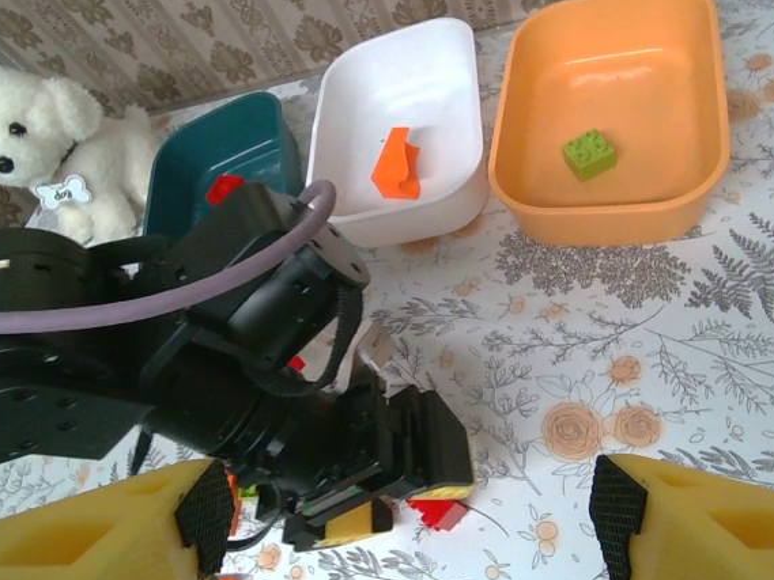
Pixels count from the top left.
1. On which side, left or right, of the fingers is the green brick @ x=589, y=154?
right
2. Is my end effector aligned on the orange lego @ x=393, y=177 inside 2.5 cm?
no
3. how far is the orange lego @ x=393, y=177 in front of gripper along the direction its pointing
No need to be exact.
42 cm
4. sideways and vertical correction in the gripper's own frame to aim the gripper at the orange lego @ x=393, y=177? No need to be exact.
left 1 cm / down 5 cm
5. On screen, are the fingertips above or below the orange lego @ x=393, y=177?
below
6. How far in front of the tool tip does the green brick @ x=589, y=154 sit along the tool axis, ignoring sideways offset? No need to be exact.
37 cm
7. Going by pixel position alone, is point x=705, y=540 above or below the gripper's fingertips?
below
